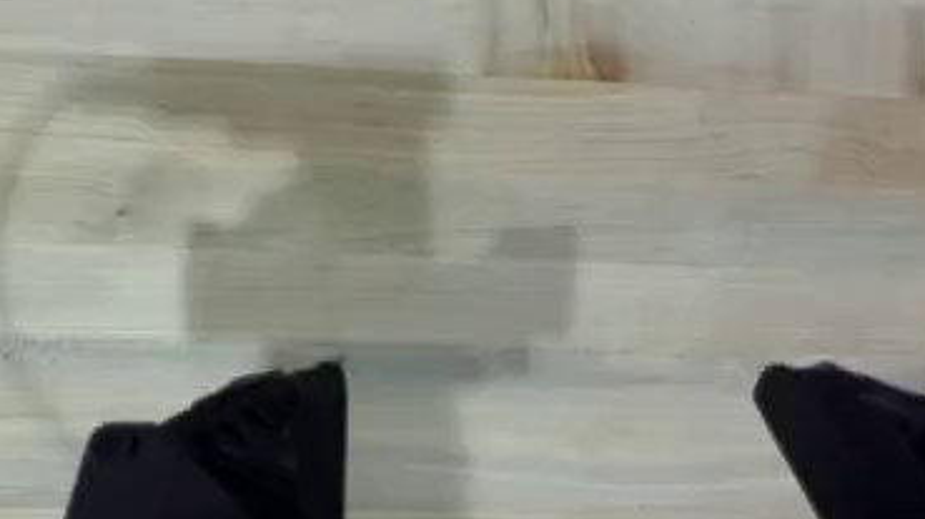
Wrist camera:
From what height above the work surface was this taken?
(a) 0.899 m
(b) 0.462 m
(b) 0.462 m
